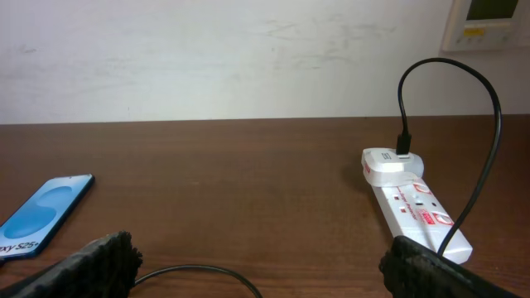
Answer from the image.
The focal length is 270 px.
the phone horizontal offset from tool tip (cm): 29.9 left
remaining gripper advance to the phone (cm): 19.4
